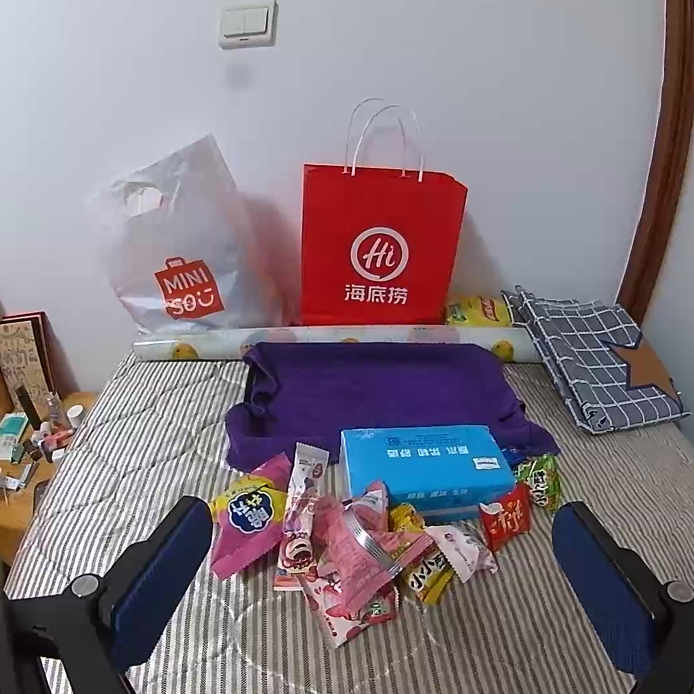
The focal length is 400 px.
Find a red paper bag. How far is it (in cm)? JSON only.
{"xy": [378, 237], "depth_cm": 55.2}
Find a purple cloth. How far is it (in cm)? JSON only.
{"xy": [306, 391], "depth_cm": 52.3}
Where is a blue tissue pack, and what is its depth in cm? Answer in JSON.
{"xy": [437, 468], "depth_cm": 35.4}
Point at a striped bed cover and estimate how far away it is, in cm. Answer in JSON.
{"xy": [243, 687], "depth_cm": 22.0}
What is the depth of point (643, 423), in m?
0.515
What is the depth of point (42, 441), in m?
0.572
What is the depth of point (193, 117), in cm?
48.6
